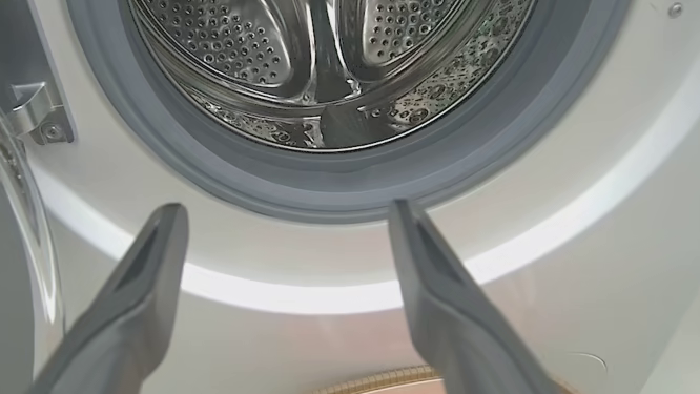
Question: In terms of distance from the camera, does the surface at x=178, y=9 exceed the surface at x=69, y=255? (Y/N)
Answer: Y

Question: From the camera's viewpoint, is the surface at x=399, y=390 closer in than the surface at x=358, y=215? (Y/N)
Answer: N

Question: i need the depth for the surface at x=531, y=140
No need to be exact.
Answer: 35 centimetres

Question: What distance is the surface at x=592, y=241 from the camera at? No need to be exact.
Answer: 40 centimetres

